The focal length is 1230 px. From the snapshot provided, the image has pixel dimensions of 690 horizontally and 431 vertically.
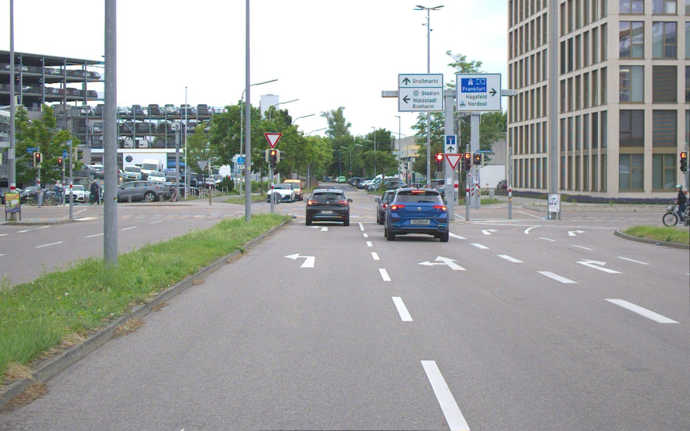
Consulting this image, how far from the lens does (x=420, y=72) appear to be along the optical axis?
56519mm

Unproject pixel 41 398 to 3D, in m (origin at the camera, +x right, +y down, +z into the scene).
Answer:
(-2.11, 1.30, 8.63)

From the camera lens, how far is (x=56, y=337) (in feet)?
33.0

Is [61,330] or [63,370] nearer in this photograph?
[63,370]

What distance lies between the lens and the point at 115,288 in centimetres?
1503

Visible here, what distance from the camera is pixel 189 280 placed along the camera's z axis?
17.4 metres

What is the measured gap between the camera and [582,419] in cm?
819

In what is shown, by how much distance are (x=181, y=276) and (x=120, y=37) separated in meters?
3.42

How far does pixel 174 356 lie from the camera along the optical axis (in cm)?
1085

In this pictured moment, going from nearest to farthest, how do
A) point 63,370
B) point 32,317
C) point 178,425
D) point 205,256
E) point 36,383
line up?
point 178,425 < point 36,383 < point 63,370 < point 32,317 < point 205,256

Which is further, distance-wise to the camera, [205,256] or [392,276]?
[205,256]

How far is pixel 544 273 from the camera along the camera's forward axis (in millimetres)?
22407

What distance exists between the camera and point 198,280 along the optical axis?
17.8m

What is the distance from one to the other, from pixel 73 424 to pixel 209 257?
1446 centimetres

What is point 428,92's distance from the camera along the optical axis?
56.5 m

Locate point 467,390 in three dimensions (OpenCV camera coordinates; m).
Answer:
(0.93, 1.33, 9.14)

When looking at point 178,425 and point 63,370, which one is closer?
point 178,425

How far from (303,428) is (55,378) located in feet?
7.88

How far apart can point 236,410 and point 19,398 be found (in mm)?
1469

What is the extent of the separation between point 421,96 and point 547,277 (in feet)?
117

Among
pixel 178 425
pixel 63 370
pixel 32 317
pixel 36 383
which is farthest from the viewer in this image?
pixel 32 317

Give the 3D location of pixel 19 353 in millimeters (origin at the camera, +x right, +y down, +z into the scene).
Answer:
(-2340, 1023, 8923)

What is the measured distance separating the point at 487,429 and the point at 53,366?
11.9ft
